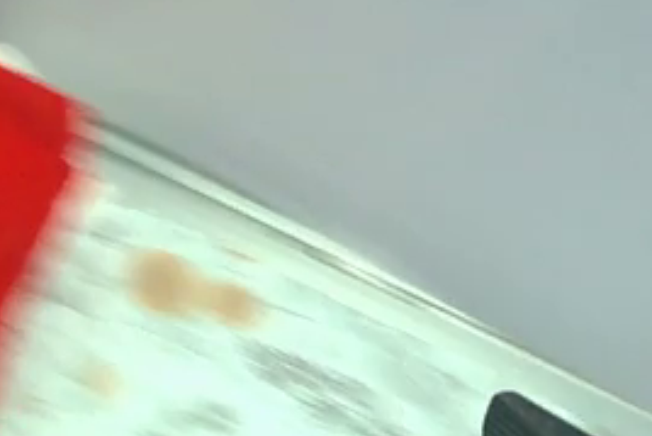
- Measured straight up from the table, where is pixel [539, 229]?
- 8.3 centimeters
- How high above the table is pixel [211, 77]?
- 6.9 centimeters
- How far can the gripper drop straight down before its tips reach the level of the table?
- 30.6 centimeters
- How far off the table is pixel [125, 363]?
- 0.0 centimeters
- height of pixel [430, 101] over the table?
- 12.6 centimeters
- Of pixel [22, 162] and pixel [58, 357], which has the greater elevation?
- pixel [22, 162]
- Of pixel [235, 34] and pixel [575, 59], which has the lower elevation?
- pixel [235, 34]
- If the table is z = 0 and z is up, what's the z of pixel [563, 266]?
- 6.7 centimeters
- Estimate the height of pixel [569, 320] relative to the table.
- 2.8 centimeters
